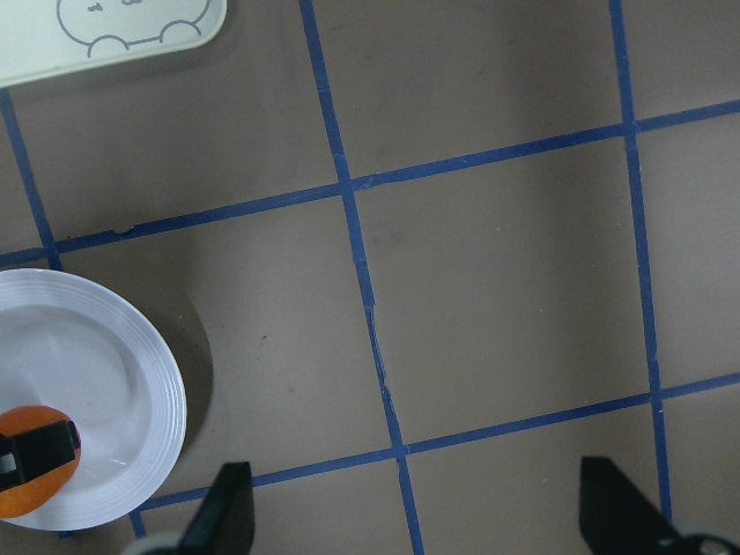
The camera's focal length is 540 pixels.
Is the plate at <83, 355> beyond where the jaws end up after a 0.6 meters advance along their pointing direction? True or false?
false
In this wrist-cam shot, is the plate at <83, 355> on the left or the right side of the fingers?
left
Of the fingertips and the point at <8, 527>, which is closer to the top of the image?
the fingertips
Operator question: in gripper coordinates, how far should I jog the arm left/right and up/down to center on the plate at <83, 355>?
left: 0.253 meters, down: 0.039 meters
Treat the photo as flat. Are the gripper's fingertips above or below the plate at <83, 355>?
below
